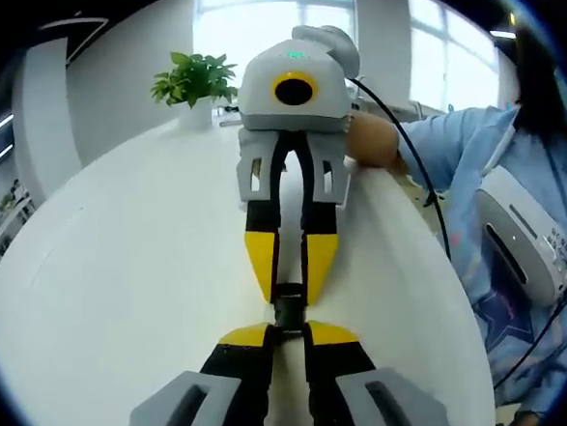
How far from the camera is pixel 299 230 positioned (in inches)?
7.95

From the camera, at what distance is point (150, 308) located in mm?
125

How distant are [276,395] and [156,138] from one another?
89.4cm

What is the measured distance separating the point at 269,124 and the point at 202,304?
14.0cm

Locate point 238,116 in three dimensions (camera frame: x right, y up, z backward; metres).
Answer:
(-0.215, 0.465, -0.887)

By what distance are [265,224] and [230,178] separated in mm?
195

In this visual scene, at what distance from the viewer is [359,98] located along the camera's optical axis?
172.9cm

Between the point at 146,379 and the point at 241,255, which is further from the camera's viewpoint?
the point at 241,255

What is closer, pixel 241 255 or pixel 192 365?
pixel 192 365

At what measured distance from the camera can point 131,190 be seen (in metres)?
0.300

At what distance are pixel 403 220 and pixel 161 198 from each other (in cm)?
32.8

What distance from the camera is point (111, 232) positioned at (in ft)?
0.673

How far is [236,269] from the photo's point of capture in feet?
0.533

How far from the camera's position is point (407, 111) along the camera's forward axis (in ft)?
5.653

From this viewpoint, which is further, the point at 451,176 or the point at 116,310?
the point at 451,176

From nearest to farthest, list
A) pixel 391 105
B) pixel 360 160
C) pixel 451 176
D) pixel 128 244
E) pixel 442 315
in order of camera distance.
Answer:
1. pixel 442 315
2. pixel 128 244
3. pixel 451 176
4. pixel 360 160
5. pixel 391 105

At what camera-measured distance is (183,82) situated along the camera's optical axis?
1.933 ft

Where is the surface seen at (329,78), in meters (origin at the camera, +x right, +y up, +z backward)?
(0.028, 0.083, -0.104)

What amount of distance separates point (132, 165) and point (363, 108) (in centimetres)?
197.7

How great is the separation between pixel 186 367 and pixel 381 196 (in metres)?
0.282

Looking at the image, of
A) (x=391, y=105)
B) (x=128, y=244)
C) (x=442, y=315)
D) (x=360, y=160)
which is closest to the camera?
(x=442, y=315)

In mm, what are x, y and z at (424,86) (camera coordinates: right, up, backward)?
(1649, 1547, -1641)

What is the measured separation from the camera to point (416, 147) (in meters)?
0.276
